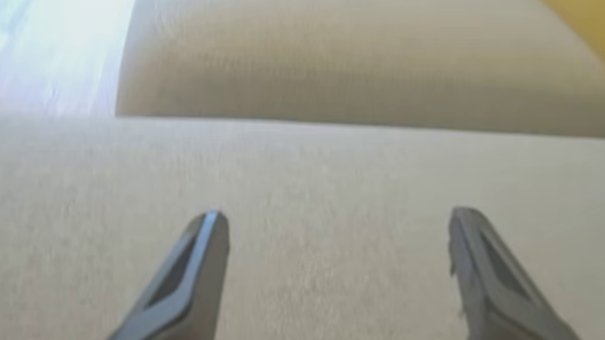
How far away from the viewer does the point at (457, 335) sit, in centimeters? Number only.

25.1

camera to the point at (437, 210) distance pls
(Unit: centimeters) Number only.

31.9

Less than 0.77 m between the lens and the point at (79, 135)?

yes

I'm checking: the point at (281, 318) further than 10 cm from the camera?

yes

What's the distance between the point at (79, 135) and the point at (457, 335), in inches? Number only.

9.1

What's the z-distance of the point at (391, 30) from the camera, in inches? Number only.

22.7

